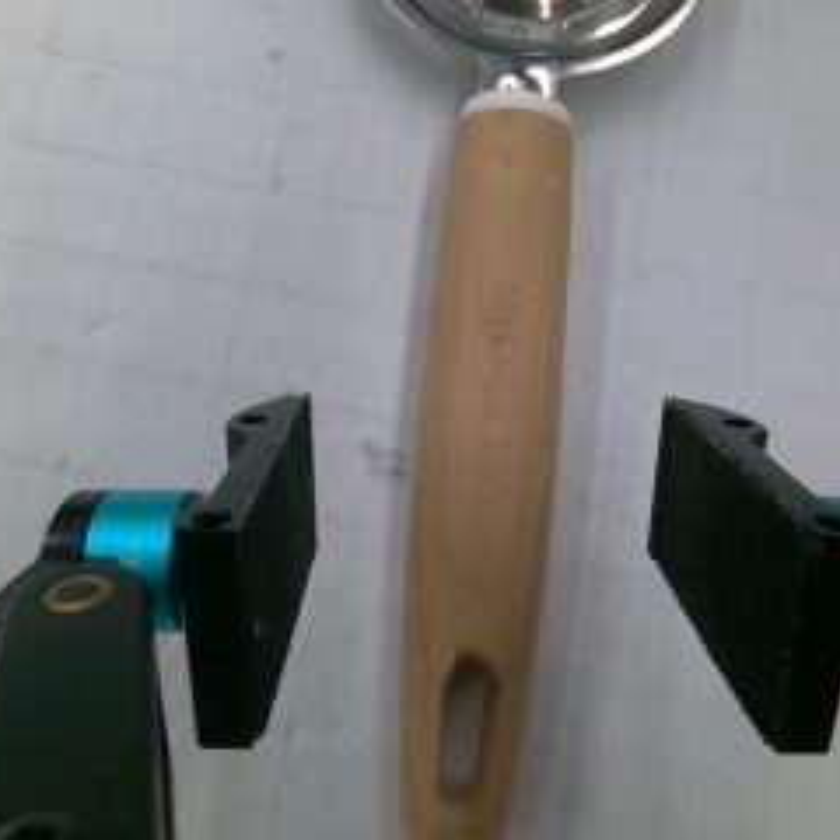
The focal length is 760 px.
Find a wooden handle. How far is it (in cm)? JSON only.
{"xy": [484, 460], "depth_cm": 12.1}
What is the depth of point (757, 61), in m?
0.159
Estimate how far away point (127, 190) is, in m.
0.143
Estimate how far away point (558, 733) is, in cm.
12.9
